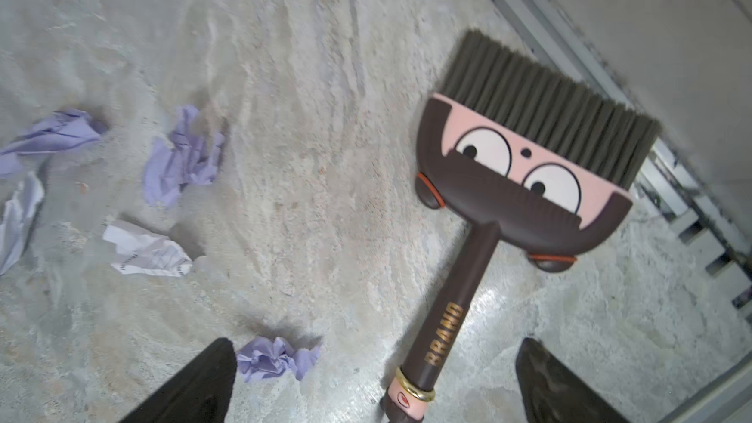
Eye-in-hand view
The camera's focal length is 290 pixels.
If the handle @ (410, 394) were picked up and set down at the lilac scrap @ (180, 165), which way would it have moved across the image: left or right?
left
i'm wondering: would 30 centimeters forward take the fingertips past the lilac scrap? Answer yes or no.
yes
The lilac scrap won't move. To reach it, does the handle go up or down in the image?
up
